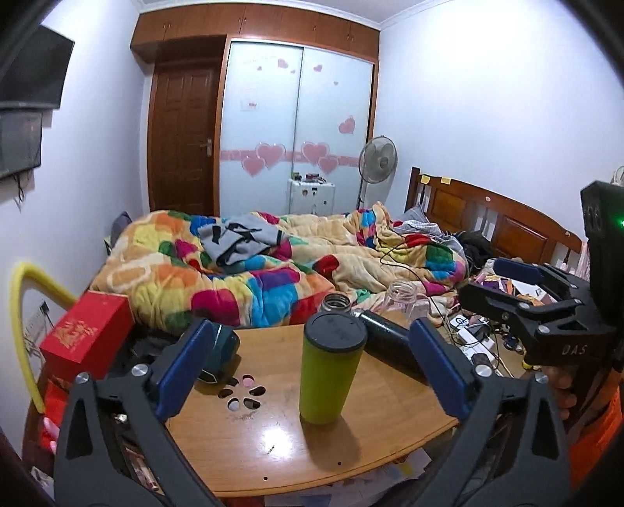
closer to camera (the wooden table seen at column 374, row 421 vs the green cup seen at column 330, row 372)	green cup
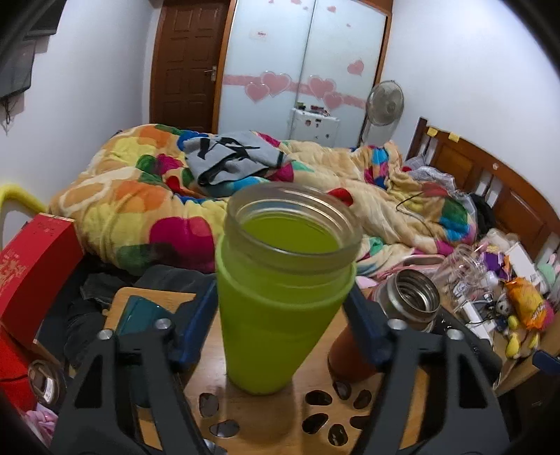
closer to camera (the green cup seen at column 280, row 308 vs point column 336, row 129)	green cup seen at column 280, row 308
